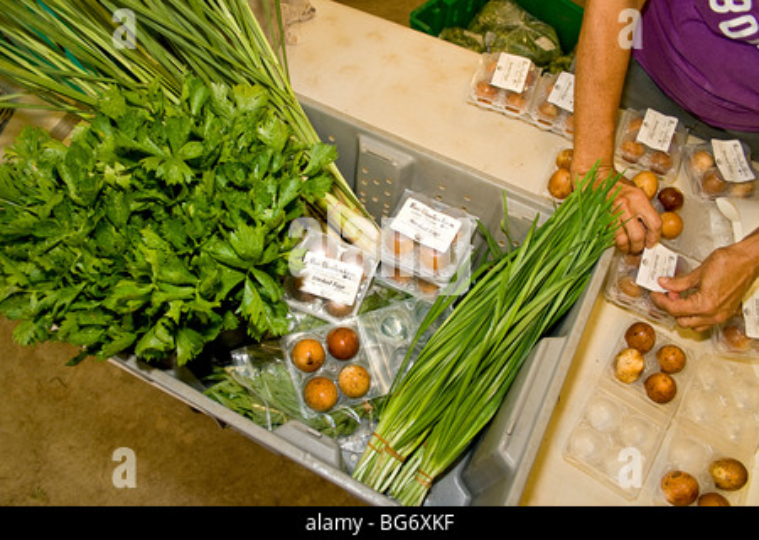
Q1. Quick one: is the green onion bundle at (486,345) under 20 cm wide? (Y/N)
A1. Y

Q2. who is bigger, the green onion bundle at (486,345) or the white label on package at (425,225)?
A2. The green onion bundle

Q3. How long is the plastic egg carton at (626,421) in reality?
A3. About 19 cm

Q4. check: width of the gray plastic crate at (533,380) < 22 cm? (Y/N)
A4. N

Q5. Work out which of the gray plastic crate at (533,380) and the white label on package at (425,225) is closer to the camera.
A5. The gray plastic crate

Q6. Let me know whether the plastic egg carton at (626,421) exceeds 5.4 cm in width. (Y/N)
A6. Y

